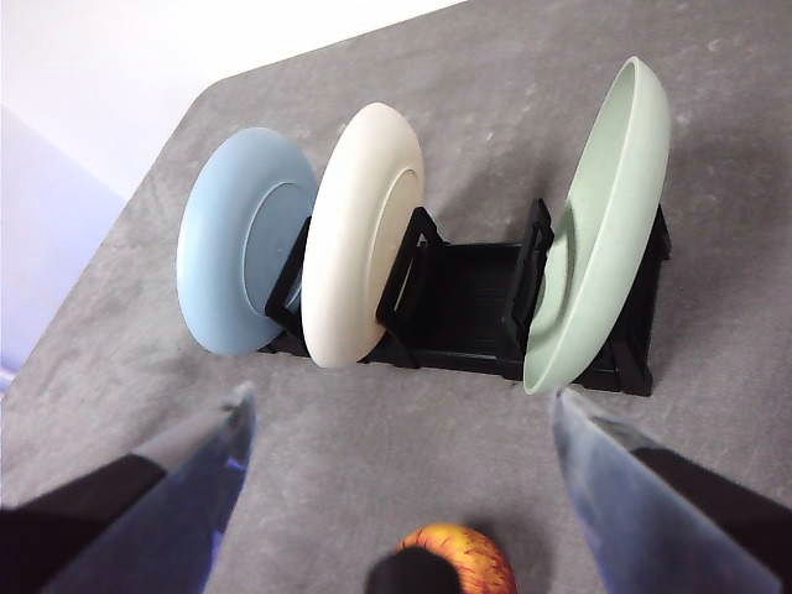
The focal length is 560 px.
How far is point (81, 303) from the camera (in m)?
0.81
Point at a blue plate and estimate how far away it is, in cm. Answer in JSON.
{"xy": [235, 241], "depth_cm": 42.2}
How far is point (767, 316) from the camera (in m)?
0.35
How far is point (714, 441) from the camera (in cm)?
32.8
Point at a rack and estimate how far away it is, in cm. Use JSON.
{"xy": [465, 305], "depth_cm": 46.5}
